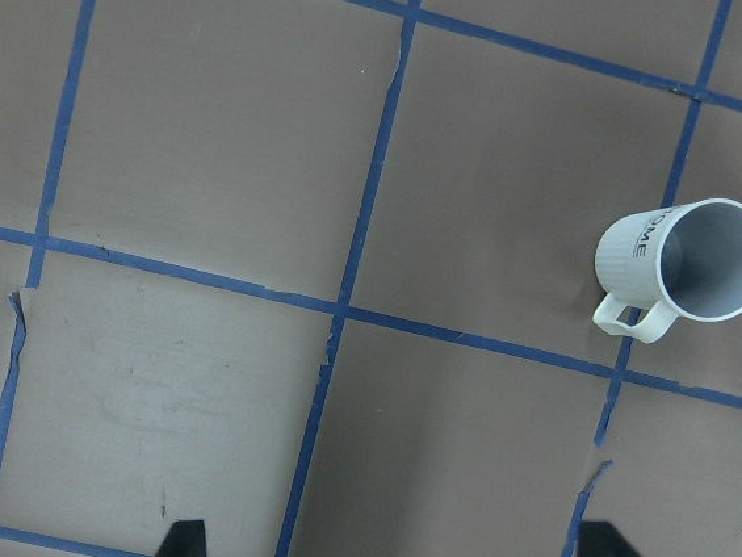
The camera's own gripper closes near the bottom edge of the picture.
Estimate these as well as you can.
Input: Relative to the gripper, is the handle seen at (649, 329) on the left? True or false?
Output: false
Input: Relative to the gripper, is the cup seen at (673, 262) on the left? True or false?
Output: false
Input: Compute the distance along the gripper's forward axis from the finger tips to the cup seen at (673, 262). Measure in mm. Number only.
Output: 348
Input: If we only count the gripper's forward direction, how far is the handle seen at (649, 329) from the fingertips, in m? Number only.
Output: 0.266
